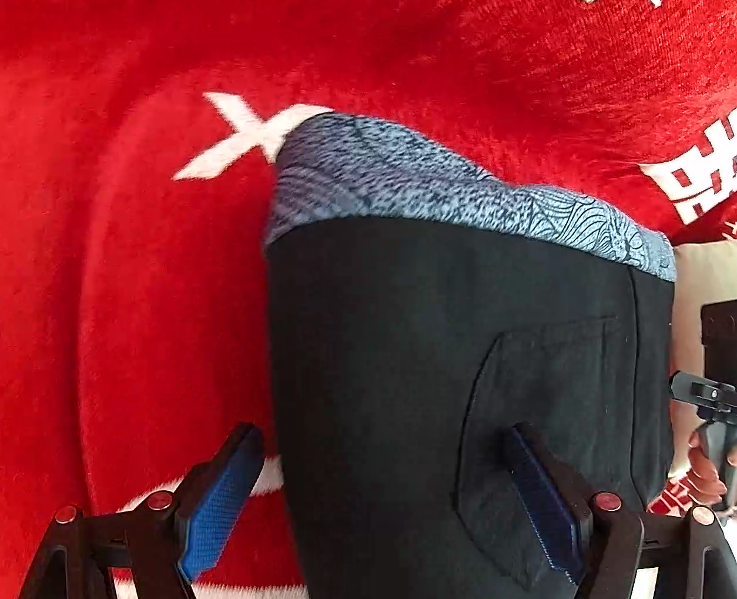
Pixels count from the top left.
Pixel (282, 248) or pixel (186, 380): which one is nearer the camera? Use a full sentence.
Between pixel (282, 248) and pixel (186, 380), the one more in the foreground is pixel (282, 248).
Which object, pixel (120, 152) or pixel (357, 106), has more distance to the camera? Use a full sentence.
In this photo, of pixel (120, 152) and pixel (357, 106), the more distant one is pixel (357, 106).
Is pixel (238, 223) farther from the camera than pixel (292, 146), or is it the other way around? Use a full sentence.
For pixel (238, 223) versus pixel (292, 146), the deeper object is pixel (238, 223).
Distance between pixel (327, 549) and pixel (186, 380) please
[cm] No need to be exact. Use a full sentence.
The distance from pixel (327, 549) to pixel (186, 380) is 8 centimetres.
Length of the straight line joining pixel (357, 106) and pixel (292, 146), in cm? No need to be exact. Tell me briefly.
Straight-line distance, pixel (357, 106) to pixel (292, 146): 9 centimetres.
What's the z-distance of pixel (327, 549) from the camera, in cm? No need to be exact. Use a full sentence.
The camera is separated from pixel (327, 549) by 8 centimetres.
